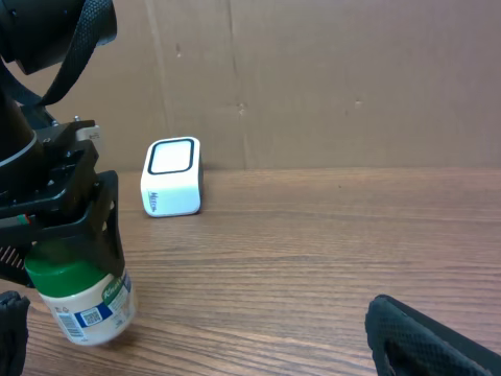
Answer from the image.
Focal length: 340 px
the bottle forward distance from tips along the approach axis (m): 0.12
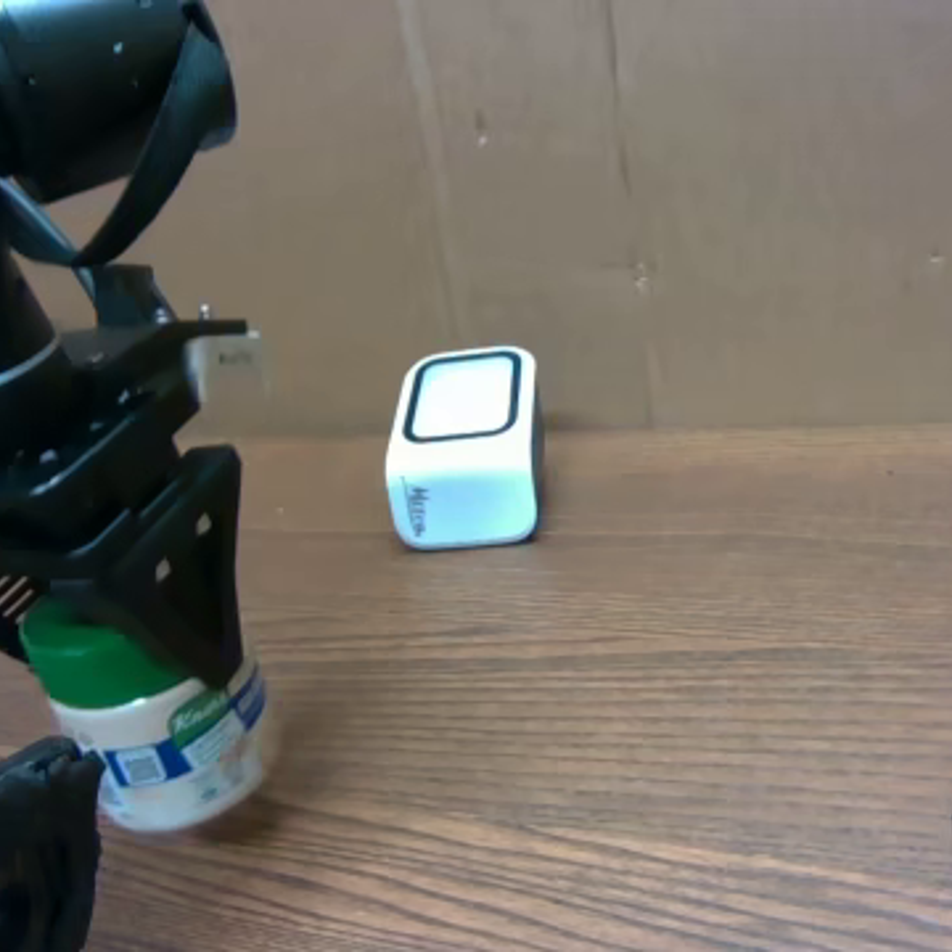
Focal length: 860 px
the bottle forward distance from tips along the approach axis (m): 0.15
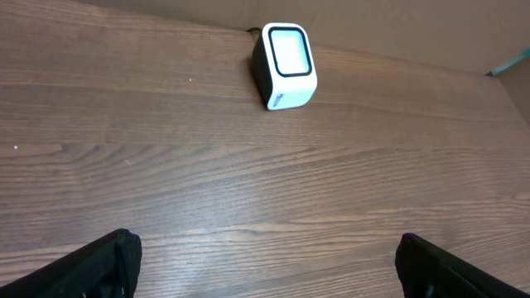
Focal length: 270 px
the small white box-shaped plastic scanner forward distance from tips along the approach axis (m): 0.37
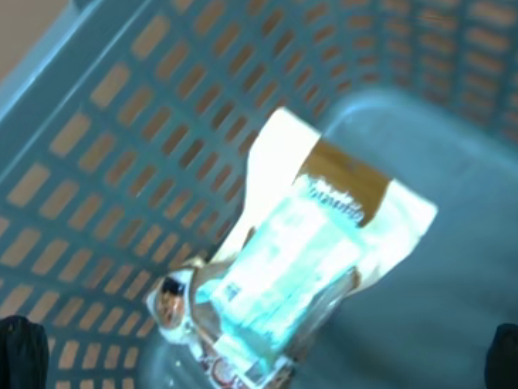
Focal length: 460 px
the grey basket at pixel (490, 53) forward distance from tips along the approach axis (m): 0.23
